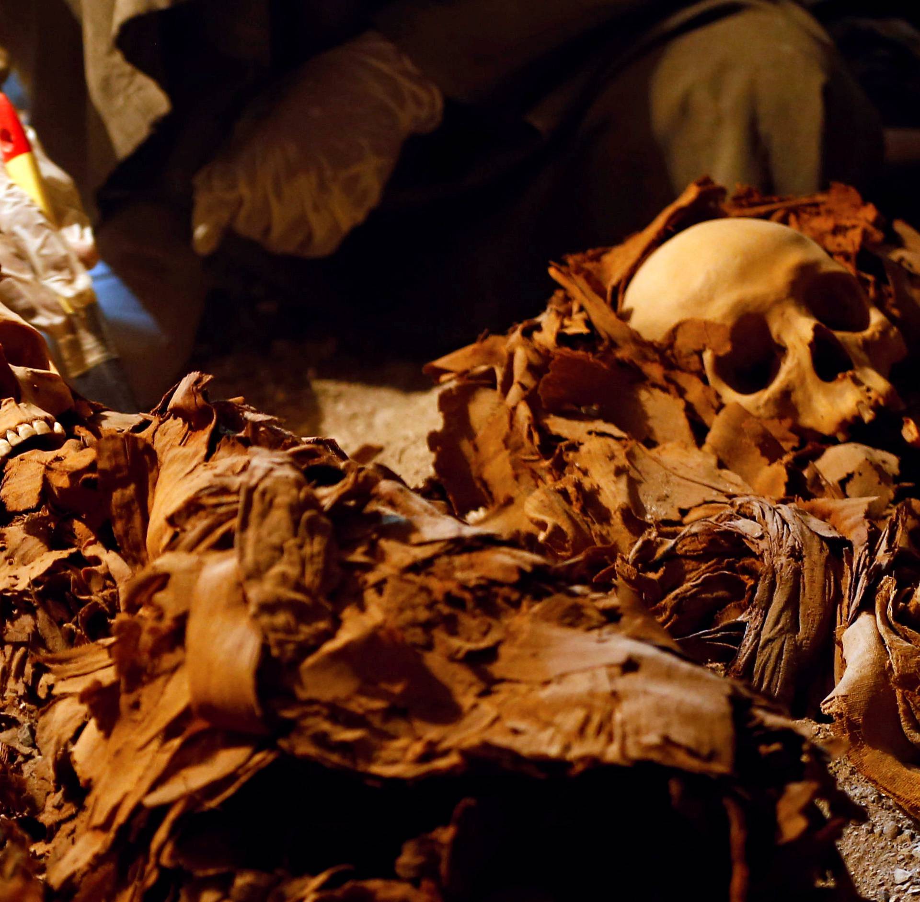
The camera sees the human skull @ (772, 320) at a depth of 67.1 cm.
